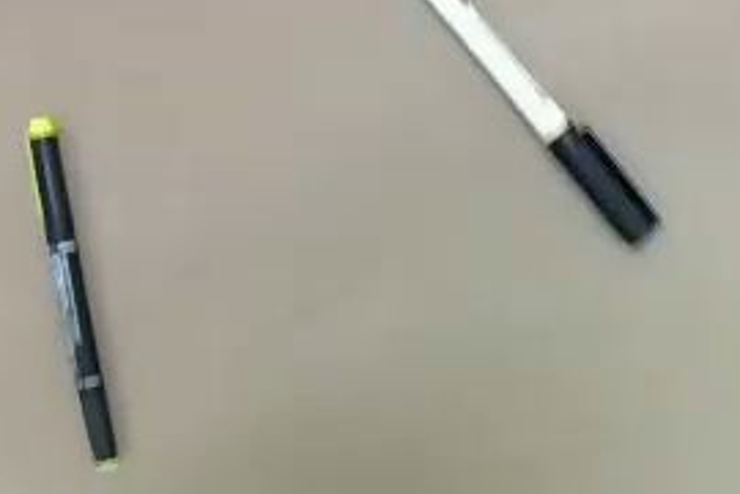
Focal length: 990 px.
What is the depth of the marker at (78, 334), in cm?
38.0
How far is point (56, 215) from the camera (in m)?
0.353
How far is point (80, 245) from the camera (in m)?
0.365
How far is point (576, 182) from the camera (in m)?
0.348
